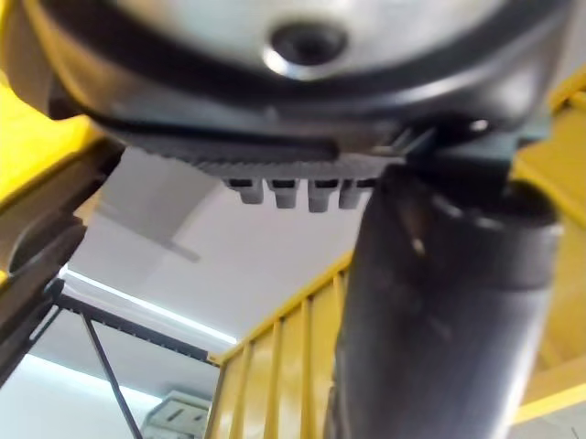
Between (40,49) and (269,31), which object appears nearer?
(269,31)

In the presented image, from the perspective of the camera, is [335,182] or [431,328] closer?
[431,328]

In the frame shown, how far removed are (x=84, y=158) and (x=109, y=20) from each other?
0.582m

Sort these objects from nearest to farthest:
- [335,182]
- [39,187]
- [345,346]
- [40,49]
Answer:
1. [345,346]
2. [335,182]
3. [40,49]
4. [39,187]

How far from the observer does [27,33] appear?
185 mm

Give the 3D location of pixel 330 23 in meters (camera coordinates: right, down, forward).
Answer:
(0.004, -0.030, 0.039)

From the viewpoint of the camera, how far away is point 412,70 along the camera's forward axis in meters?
0.041

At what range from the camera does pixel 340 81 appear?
4.3cm

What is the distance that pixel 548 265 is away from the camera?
39mm

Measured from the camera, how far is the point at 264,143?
5.2 cm

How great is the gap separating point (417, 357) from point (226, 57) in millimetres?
57

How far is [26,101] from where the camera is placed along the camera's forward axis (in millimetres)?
236

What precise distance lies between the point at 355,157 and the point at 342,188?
0.048 m

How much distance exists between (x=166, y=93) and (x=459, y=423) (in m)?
0.071

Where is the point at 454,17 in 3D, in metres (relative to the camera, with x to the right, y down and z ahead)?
(0.021, -0.031, 0.038)

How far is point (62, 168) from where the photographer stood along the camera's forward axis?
439 mm

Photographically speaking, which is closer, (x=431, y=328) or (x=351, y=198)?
(x=431, y=328)

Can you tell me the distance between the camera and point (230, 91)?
0.043 meters

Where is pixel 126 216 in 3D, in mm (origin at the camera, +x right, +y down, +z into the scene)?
(-657, -72, 1006)

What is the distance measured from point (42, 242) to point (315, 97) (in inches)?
24.11

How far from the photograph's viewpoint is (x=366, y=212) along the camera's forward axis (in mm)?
56

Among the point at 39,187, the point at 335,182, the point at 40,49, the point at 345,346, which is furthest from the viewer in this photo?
the point at 39,187

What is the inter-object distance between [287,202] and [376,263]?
130 millimetres
